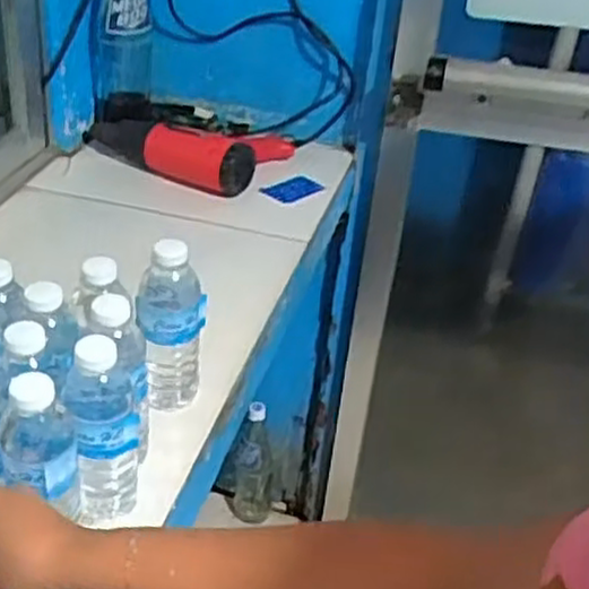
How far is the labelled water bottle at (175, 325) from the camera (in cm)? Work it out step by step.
Edge pixels: (170, 238), (170, 412)
Physical size ≈ 16.2 cm
Size in the image = 412 - 238 = 174 px
Focal length ≈ 830 px
Depth = focal length · physical size / size in the image = 830 · 16.2 / 174 = 77.3 cm
